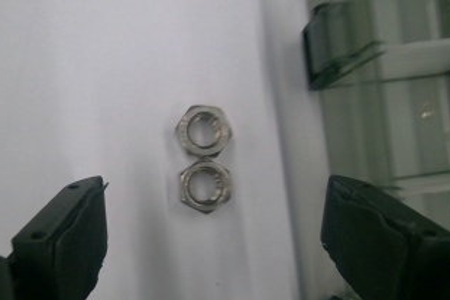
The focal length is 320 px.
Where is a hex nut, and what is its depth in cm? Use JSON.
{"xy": [200, 112], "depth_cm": 13.0}
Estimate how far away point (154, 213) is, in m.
0.140
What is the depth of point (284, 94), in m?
0.145
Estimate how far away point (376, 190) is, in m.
0.083
